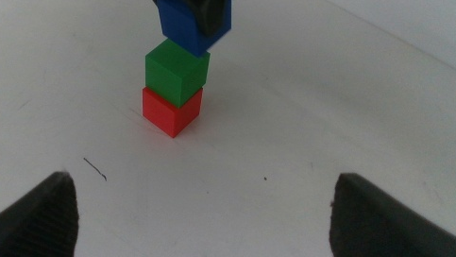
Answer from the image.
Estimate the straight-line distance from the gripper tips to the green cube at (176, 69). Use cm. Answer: 30.9 cm
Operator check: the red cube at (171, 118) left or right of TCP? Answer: left
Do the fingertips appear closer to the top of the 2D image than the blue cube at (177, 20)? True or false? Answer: false
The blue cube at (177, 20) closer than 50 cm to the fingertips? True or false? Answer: true
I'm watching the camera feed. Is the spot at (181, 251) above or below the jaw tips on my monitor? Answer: below
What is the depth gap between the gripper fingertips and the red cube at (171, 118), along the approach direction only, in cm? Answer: 33.1 cm
